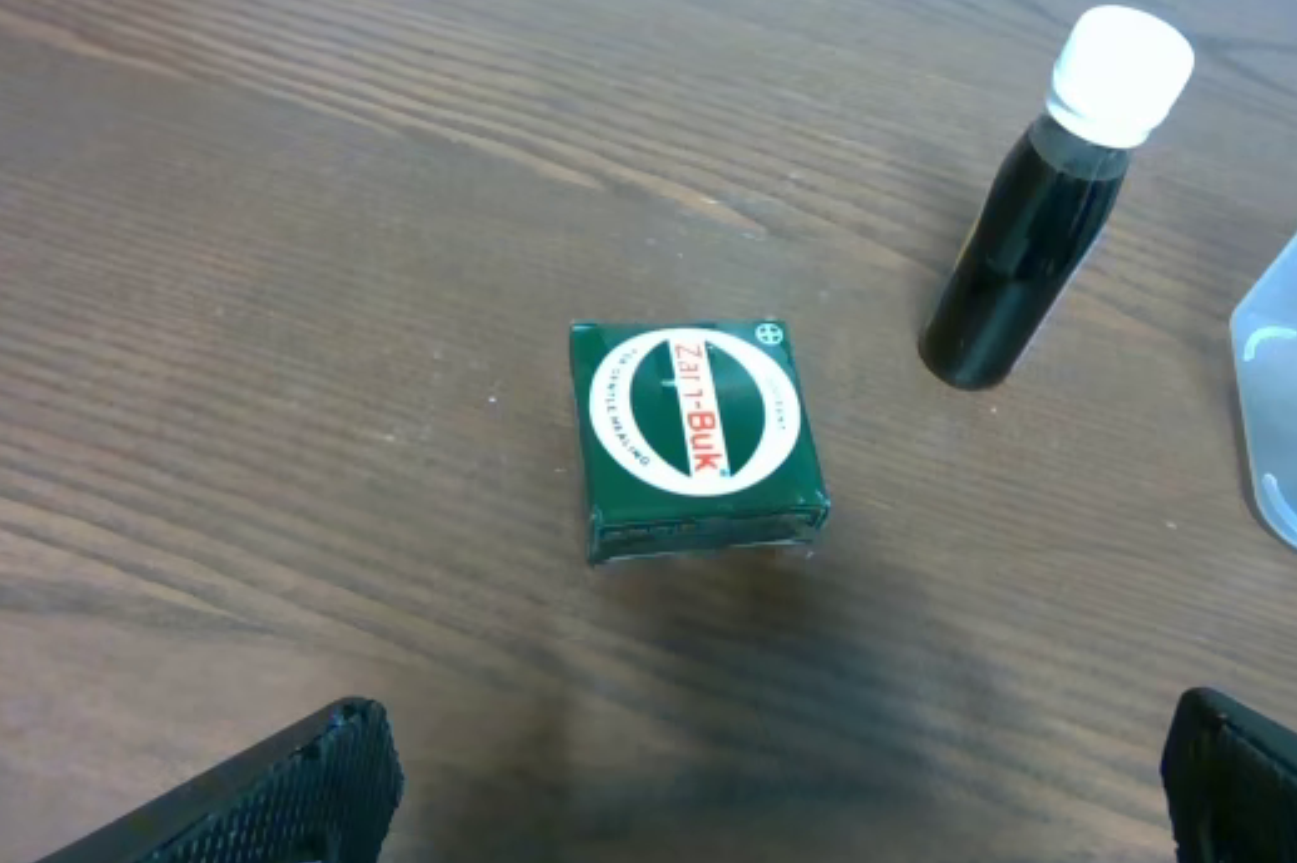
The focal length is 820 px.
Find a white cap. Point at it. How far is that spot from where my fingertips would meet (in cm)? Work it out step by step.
Where the fingertips would meet: pixel (751, 739), depth ≈ 9.5 cm
White cap: pixel (1125, 61), depth ≈ 19.4 cm
Ahead = object depth - fingertip depth = 19.4 - 9.5 = 9.9 cm
Right of the fingertips ≈ 8.8 cm
Down from the fingertips ≈ -12.7 cm
Straight-line distance = √(ahead² + right² + down²) = √(9.9² + 8.8² + (-12.7)²) = 18.4 cm
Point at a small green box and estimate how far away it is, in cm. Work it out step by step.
Location: (701, 470)
Edges: (581, 443), (808, 424)
Size in pixels = √((808 - 581)² + (443 - 424)²) = 228 px
Actual size ≈ 6.0 cm
Distance from the camera = focal length · actual size / size in pixels = 820 · 6.0 / 228 = 21.6 cm
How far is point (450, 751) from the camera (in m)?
0.184
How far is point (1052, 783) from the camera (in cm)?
20.3
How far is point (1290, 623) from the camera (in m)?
0.243
